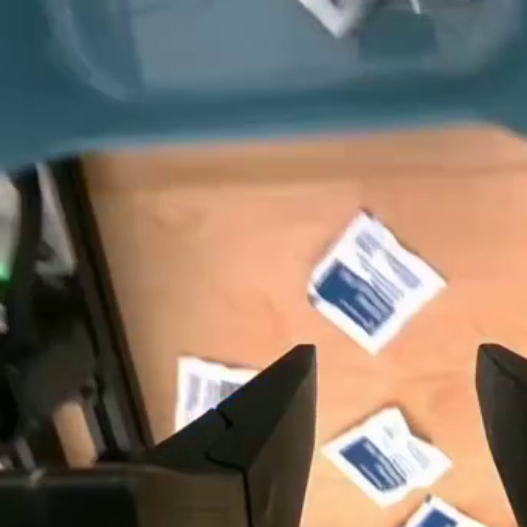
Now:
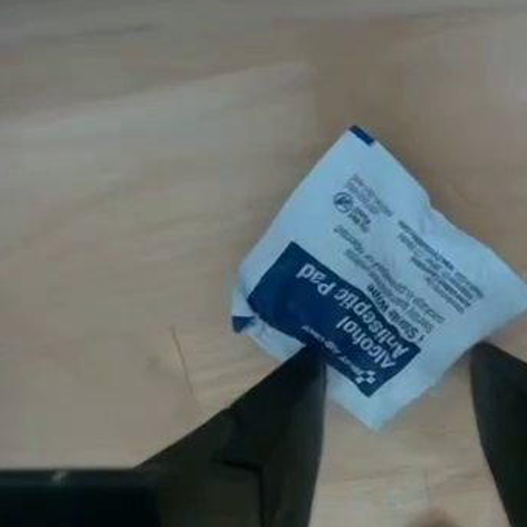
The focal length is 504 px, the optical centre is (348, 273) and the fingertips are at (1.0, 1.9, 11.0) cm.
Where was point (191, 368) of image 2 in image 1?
[285, 312]
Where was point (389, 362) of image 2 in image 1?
[380, 317]
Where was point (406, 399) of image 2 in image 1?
[387, 339]
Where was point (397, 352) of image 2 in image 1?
[384, 311]
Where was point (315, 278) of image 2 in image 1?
[346, 276]
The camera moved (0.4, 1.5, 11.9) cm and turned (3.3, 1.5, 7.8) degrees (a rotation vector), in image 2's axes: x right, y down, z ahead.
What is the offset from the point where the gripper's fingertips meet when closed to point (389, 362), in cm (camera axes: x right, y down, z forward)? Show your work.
Match in image 1: (380, 317)
Lens distortion: small, but the point shifts too little to triangulate reliably
Estimated depth ≈ 9.8 cm
Right of the camera = (x − centre x) × depth ÷ focal length = (389 − 348) × 9.8 ÷ 504 = 0.8 cm
Down from the camera = (y − centre y) × depth ÷ focal length = (362 − 273) × 9.8 ÷ 504 = 1.7 cm
From the fingertips = (right, down, depth) − fingertips = (0.8, 1.7, 9.8) − (1.0, 1.9, 11.0) = (-0.2, -0.2, -1.2) cm
Between the fingers? yes
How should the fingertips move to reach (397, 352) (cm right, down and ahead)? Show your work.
Match in image 1: (384, 311)
Lens distortion: small, but the point shifts too little to triangulate reliably
Estimated depth ≈ 9.7 cm
Right of the camera = (x − centre x) × depth ÷ focal length = (397 − 348) × 9.7 ÷ 504 = 0.9 cm
Down from the camera = (y − centre y) × depth ÷ focal length = (352 − 273) × 9.7 ÷ 504 = 1.5 cm
From the fingertips = (right, down, depth) − fingertips = (0.9, 1.5, 9.7) − (1.0, 1.9, 11.0) = (-0.1, -0.4, -1.3) cm
Between the fingers? yes
